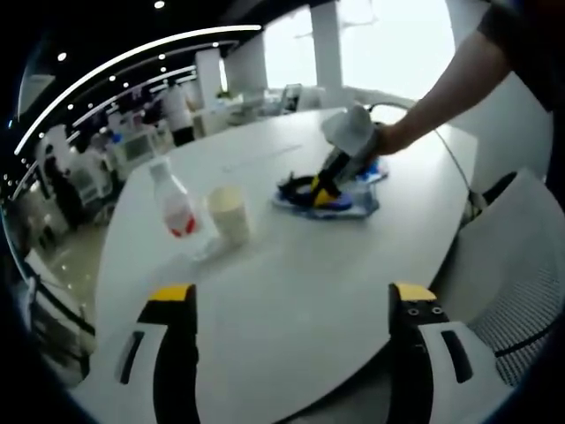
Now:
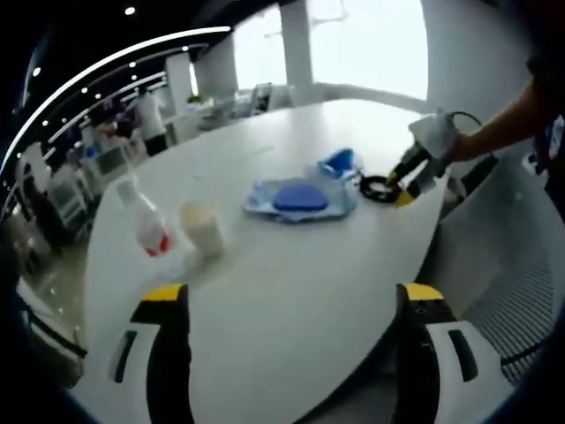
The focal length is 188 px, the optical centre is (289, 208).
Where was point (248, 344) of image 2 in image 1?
[261, 330]
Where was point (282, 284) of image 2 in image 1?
[302, 276]
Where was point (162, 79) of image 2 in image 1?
[192, 72]
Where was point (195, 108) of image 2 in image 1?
[224, 103]
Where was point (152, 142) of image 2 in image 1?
[179, 133]
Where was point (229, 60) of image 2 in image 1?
[259, 58]
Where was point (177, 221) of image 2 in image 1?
[204, 206]
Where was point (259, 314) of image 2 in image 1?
[275, 302]
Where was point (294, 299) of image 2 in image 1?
[311, 290]
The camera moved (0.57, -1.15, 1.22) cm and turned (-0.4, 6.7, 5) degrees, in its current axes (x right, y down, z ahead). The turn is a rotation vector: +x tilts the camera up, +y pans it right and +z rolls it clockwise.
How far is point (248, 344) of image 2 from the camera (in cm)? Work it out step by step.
In image 1: (261, 330)
Lens distortion: too large to triangulate
Depth ≈ 17.8 cm
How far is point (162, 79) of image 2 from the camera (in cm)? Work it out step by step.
In image 1: (192, 72)
Lens distortion: too large to triangulate
Depth ≈ 341.8 cm
